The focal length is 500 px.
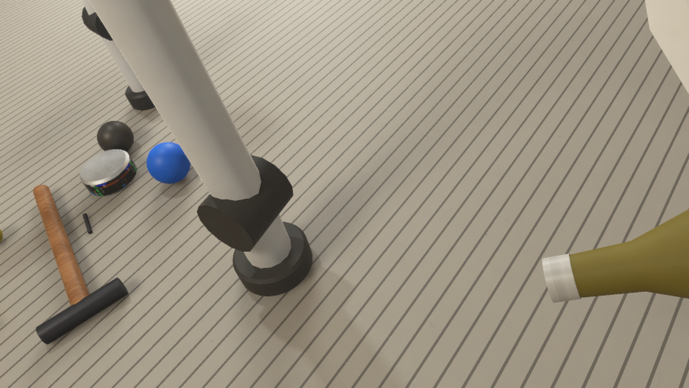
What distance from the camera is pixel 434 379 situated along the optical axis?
51.7 cm

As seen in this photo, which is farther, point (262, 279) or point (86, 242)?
point (86, 242)

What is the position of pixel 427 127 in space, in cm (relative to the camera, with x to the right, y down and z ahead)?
(13.2, -10.5, 79.4)

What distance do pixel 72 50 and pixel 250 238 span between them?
1.01 metres

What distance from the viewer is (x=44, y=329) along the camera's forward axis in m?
0.63

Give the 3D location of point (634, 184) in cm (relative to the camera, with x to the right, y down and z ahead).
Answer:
(37.1, -1.2, 64.0)

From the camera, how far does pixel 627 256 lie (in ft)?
1.00

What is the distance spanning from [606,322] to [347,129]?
47.3 centimetres

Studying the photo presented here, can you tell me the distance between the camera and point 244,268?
24.49 inches

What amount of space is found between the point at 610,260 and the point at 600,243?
31.2cm

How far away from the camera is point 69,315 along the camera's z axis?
63.7 cm

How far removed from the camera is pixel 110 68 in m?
1.15

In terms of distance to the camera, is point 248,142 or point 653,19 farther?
point 248,142

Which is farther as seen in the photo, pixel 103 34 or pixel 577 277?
pixel 103 34

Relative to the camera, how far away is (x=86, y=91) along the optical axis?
109.4 cm

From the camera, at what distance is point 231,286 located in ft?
2.13

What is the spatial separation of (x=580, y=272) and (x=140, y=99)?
0.88 metres
